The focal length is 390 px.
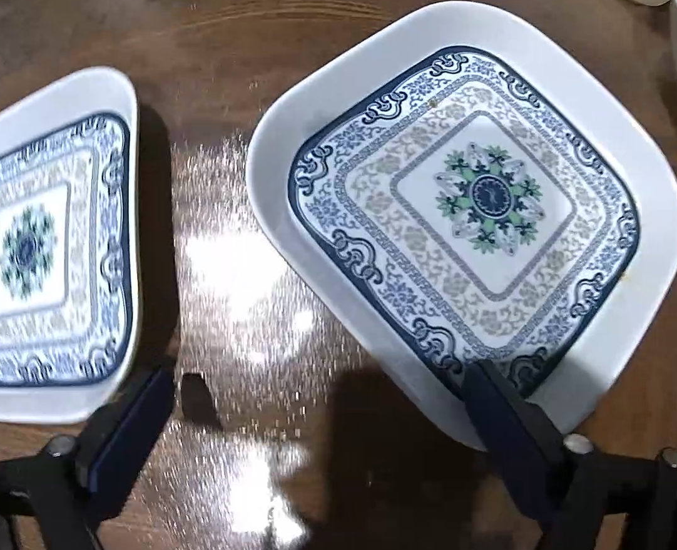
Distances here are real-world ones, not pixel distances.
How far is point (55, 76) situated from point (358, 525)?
254 mm

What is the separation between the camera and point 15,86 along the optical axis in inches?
5.86

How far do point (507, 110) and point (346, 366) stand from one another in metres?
0.12

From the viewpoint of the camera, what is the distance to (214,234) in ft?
0.41

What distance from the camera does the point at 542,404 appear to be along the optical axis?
0.11m

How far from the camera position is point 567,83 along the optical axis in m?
0.13

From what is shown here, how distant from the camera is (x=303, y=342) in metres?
0.12

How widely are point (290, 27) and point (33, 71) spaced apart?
162 mm

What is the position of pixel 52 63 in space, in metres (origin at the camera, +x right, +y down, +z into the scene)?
(-0.165, -0.121, 0.150)

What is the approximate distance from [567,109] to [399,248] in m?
0.10

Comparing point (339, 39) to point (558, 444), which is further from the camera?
point (339, 39)

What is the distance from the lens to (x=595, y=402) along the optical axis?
10.5 centimetres

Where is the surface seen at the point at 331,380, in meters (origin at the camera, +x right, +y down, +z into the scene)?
(-0.002, 0.033, 0.116)

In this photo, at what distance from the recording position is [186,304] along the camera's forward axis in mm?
121

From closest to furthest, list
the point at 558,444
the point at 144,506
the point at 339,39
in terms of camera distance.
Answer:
1. the point at 558,444
2. the point at 144,506
3. the point at 339,39

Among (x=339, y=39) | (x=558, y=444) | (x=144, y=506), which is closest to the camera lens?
(x=558, y=444)

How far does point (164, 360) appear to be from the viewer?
118 millimetres

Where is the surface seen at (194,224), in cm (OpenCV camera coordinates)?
(-5.0, -1.7, 12.7)

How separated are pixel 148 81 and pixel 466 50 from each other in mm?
143

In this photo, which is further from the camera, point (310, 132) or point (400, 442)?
point (310, 132)

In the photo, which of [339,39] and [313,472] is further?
[339,39]

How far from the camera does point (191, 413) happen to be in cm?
11.4
